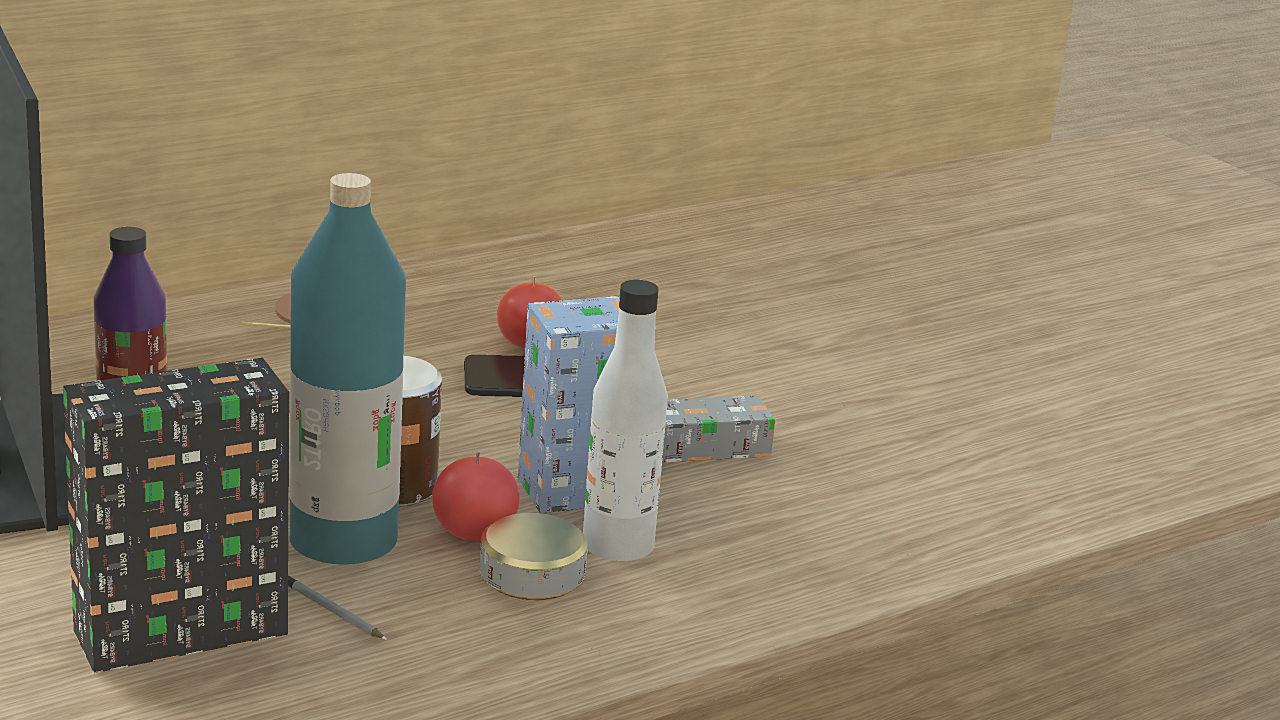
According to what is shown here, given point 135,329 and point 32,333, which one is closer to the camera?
point 32,333

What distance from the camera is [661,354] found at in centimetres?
212.7

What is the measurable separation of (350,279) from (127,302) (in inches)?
10.92

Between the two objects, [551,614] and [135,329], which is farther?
[135,329]

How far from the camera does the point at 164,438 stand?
1.513m

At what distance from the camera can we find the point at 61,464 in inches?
71.63

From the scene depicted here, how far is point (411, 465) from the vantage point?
179.9cm

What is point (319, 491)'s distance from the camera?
1.703 meters

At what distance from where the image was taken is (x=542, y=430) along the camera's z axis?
5.899 feet

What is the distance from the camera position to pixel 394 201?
2475 mm

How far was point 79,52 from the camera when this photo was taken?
2190 mm

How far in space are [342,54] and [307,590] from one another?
856 mm

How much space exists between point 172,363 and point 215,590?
490mm

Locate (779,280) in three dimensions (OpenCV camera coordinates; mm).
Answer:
(149, -85, 2316)

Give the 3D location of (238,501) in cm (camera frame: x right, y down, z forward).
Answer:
(-29.0, 10.2, 156.2)

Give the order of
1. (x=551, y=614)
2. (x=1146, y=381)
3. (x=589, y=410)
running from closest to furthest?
(x=551, y=614)
(x=589, y=410)
(x=1146, y=381)

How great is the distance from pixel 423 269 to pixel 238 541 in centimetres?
73.3
